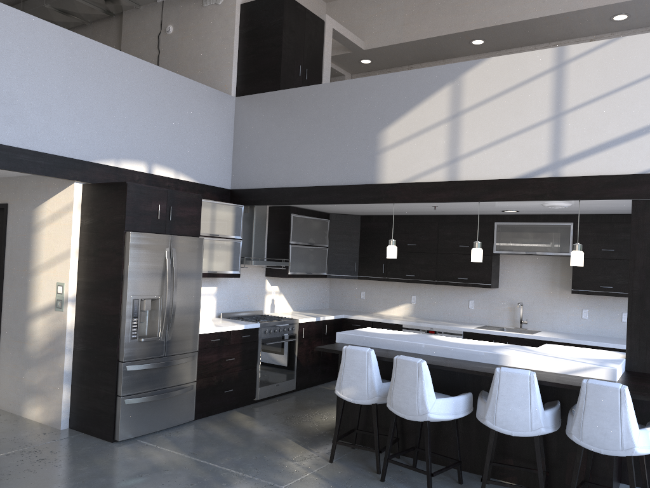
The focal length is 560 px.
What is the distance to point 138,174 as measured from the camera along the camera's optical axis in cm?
553

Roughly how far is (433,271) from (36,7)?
6.60 metres

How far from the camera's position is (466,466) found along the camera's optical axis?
4432mm

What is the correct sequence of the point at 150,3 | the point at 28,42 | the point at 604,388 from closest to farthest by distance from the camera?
the point at 604,388 < the point at 28,42 < the point at 150,3

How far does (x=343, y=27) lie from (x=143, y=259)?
4.44 m

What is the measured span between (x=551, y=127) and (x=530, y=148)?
236mm

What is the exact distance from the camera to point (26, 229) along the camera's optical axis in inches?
212

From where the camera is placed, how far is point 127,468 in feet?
13.6

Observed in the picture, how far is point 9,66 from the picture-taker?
4.48 m

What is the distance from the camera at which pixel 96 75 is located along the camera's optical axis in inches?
202

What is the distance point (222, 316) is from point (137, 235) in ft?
6.53

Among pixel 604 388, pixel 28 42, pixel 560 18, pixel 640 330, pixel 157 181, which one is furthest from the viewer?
pixel 560 18

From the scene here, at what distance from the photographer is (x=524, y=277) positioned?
278 inches

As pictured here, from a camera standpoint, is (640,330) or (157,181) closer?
(640,330)

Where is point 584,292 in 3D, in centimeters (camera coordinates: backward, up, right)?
(-638, -45, 294)

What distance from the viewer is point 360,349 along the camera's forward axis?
4.39 m

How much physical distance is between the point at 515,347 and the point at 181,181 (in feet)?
12.2

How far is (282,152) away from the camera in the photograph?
6.28m

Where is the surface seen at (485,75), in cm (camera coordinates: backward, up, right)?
(-506, 159, 144)

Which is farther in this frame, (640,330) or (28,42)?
(28,42)

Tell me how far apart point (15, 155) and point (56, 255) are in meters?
1.00

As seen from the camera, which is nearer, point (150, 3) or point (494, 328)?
point (494, 328)

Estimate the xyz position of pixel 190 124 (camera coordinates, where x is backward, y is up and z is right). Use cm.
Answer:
(-611, 139, -146)
